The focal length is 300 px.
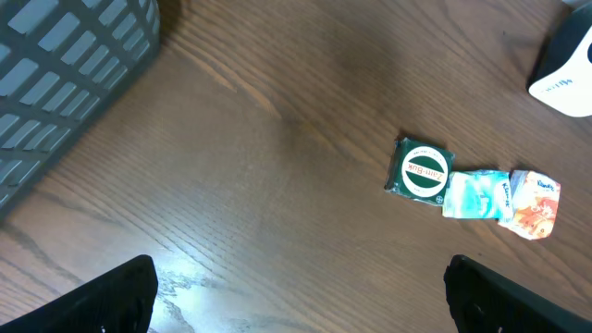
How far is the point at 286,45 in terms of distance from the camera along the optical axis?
0.35m

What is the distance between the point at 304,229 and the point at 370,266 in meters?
0.09

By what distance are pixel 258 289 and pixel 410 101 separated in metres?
0.28

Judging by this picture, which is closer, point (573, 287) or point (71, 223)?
point (71, 223)

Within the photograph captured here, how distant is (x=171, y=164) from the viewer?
0.32 meters

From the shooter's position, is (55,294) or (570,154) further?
(570,154)

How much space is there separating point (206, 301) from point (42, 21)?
268 mm

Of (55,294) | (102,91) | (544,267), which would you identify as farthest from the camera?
(544,267)

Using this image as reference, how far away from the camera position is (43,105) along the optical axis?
0.21 metres

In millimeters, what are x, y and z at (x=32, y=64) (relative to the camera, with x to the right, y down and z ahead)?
(-158, -61, 176)

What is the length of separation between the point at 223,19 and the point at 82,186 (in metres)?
0.23

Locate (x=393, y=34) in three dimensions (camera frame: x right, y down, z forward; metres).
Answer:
(0.117, -0.163, 0.368)

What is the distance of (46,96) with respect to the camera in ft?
0.69

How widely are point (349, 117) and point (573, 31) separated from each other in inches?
11.95

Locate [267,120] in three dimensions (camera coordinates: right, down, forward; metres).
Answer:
(-0.034, -0.052, 0.336)

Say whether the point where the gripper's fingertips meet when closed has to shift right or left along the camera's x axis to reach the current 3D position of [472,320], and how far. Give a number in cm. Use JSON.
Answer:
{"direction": "right", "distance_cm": 4.9}

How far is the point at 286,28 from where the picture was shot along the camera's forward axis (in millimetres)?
348

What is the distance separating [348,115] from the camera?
1.150ft

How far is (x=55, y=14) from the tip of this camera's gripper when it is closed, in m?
0.19

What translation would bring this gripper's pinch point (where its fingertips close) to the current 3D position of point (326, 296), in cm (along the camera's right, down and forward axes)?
(3.2, 10.9, 23.4)

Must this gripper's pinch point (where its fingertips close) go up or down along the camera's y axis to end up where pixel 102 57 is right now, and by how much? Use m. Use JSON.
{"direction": "up", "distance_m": 0.118}

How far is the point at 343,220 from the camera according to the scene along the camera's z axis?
339 millimetres

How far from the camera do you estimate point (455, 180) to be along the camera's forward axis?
0.33 metres

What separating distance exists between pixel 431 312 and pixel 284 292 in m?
0.17

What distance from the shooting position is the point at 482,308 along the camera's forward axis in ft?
0.26

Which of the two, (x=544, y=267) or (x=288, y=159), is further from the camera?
(x=544, y=267)

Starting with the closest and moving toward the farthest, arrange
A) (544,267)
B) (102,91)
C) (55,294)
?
(102,91) → (55,294) → (544,267)
